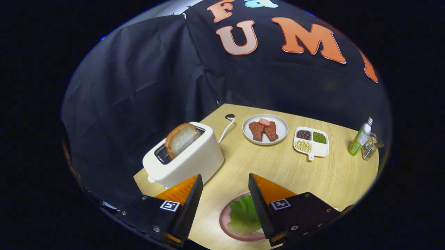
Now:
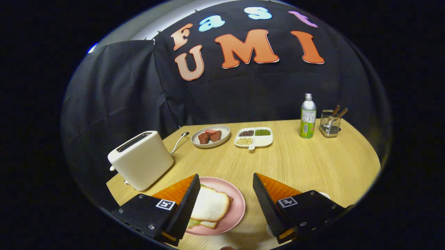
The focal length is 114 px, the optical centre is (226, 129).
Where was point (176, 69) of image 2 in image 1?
[218, 41]
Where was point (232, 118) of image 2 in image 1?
[282, 105]
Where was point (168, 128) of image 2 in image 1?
[204, 102]
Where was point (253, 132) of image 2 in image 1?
[311, 134]
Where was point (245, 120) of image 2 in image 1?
[298, 111]
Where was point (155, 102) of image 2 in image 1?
[191, 75]
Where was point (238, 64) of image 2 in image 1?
[302, 51]
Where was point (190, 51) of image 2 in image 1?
[238, 25]
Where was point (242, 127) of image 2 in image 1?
[298, 123]
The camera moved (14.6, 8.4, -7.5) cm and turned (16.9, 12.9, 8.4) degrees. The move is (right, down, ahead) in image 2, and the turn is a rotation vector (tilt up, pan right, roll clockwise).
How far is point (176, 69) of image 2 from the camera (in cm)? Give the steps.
Match in image 1: (218, 41)
Lens distortion: too large to triangulate
Estimated depth ~ 82.6 cm
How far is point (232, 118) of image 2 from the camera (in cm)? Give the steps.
Match in image 1: (282, 105)
Lens distortion: too large to triangulate
Estimated depth ~ 84.9 cm
